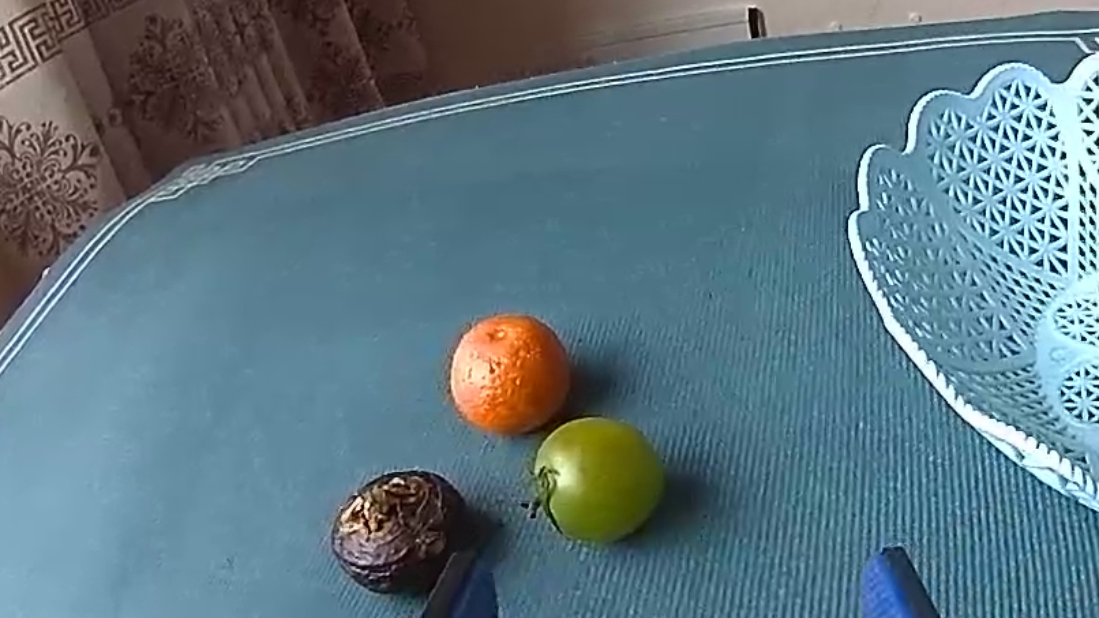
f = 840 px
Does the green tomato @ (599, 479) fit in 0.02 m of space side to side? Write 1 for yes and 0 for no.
0
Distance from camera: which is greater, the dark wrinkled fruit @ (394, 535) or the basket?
the basket
